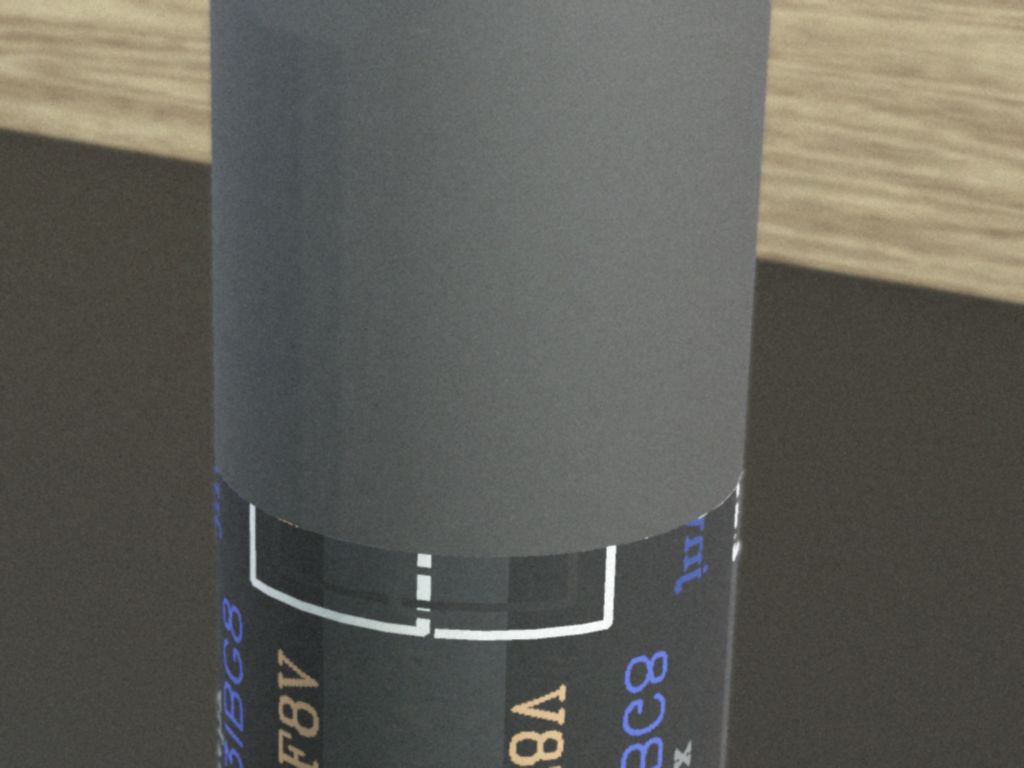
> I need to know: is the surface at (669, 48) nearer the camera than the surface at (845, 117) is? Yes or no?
Yes
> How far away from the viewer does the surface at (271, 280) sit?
That's 0.4 m.
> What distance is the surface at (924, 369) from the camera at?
It's about 3.0 m away.
